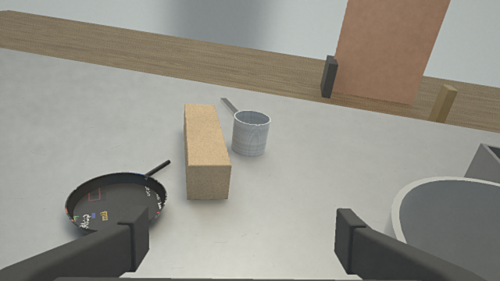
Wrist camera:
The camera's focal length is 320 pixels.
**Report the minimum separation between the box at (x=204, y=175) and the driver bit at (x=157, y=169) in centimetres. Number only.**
1.5

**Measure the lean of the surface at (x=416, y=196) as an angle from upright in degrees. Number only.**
2

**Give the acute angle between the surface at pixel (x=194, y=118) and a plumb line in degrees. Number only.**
90

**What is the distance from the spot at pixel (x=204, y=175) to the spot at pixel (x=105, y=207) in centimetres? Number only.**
8.6

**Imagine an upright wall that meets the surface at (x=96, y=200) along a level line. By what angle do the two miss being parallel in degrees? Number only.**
90

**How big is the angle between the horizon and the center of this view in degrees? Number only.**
27

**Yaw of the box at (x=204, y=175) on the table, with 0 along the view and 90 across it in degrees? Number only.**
15

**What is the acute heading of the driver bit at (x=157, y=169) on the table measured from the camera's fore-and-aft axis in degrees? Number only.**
23

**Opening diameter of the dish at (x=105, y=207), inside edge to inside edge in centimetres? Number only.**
7.6

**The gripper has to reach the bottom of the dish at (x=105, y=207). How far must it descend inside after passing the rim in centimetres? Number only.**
0.9

